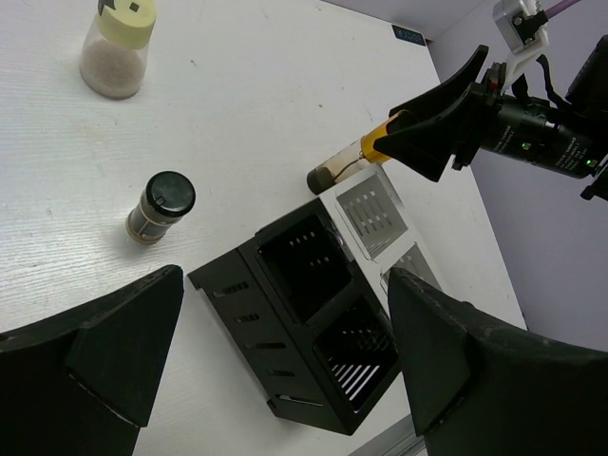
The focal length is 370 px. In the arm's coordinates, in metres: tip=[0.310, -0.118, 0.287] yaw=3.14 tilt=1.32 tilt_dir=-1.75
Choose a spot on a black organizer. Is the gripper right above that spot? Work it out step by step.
Black organizer: pixel (317, 360)
Where the gripper would land: (135, 335)
Gap right in the image ≈ 0.123 m
Gap up in the image ≈ -0.024 m
Image right, in the arm's axes = (cos(yaw), sin(yaw)) = (cos(3.14), sin(3.14)) = (-1.000, 0.002)
Image up, in the arm's axes = (-sin(yaw), cos(yaw)) = (-0.002, -1.000)
Move = gap right · image right + gap up · image up = 0.123 · (-1.000, 0.002) + (-0.024) · (-0.002, -1.000) = (-0.123, 0.024) m
New position = tip + move = (0.310, -0.118) + (-0.123, 0.024) = (0.187, -0.094) m
Length of the move = √((-0.123)² + 0.024²) = 0.125 m
Lined up (within 0.02 m)? 0.125 ≥ 0.02, so no
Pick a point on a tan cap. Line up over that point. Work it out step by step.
Tan cap: pixel (125, 21)
Where the gripper would land: (135, 335)
Gap right in the image ≈ -0.073 m
Gap up in the image ≈ 0.253 m
Image right, in the arm's axes = (cos(yaw), sin(yaw)) = (cos(3.14), sin(3.14)) = (-1.000, 0.002)
Image up, in the arm's axes = (-sin(yaw), cos(yaw)) = (-0.002, -1.000)
Move = gap right · image right + gap up · image up = -0.073 · (-1.000, 0.002) + 0.253 · (-0.002, -1.000) = (0.072, -0.253) m
New position = tip + move = (0.310, -0.118) + (0.072, -0.253) = (0.382, -0.371) m
Length of the move = √(0.072² + (-0.253)²) = 0.263 m
Lined up before the move (within 0.02 m)? 0.263 ≥ 0.02, so no
